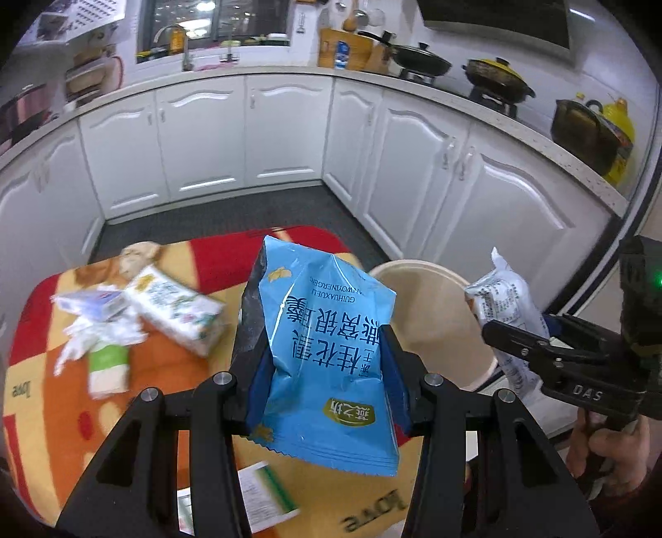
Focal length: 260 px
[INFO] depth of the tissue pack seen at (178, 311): 20.9 centimetres
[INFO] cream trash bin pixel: (435, 306)
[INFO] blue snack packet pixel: (326, 355)
